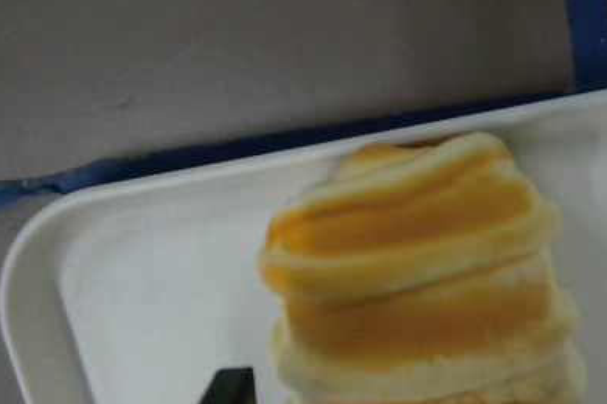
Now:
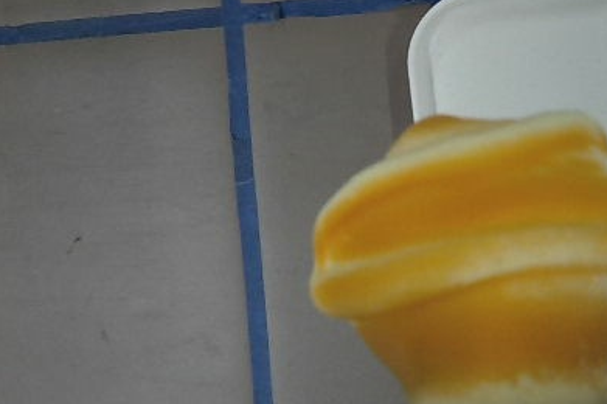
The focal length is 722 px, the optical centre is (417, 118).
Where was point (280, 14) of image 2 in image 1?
out of view
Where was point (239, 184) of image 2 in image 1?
out of view
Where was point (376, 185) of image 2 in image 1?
moved
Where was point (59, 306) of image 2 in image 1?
out of view
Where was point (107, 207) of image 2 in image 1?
out of view
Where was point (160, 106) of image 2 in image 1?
out of view
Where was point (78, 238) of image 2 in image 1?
out of view
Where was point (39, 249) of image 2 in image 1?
out of view
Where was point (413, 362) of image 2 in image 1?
moved
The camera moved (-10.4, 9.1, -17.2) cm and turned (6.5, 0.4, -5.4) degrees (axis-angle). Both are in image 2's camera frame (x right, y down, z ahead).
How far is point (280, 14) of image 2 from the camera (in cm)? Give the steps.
In image 1: out of view, so can't triangulate
Estimated depth ≈ 36.9 cm
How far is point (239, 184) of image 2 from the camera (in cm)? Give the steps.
In image 1: out of view, so can't triangulate
Estimated depth ≈ 37.6 cm
